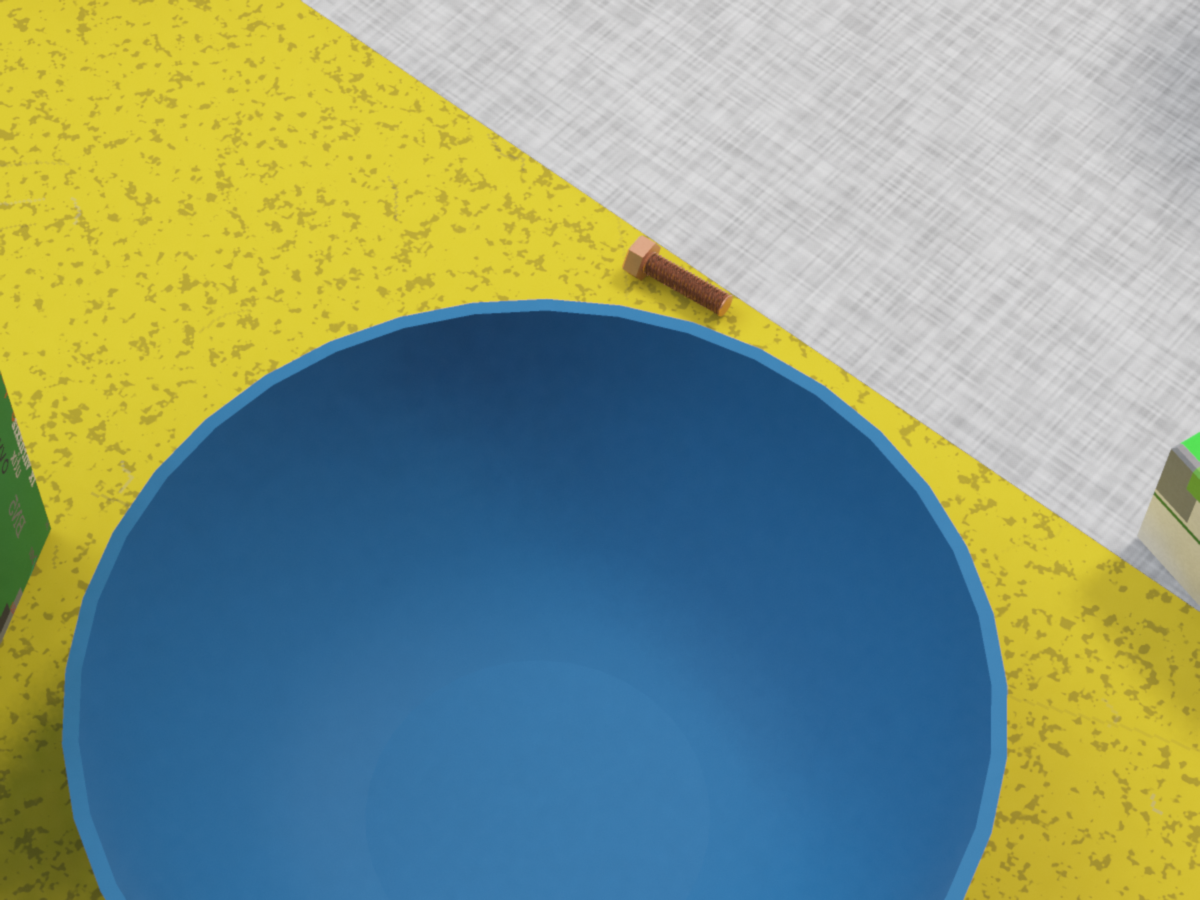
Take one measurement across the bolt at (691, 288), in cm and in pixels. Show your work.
Real size ≈ 2.8 cm
Edge pixels: (628, 250), (727, 309)
Size in pixels = sqrt((727 - 628)^2 + (309 - 250)^2) = 115 px
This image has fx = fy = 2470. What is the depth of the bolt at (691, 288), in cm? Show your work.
Depth = focal length * real size / size in pixels = 2470 * 2.8 / 115 = 60.1 cm
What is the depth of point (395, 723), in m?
0.526
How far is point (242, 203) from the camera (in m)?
0.607
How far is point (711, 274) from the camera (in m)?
0.598
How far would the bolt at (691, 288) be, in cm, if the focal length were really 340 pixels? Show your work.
Depth = focal length * real size / size in pixels = 340 * 2.8 / 115 = 8.3 cm
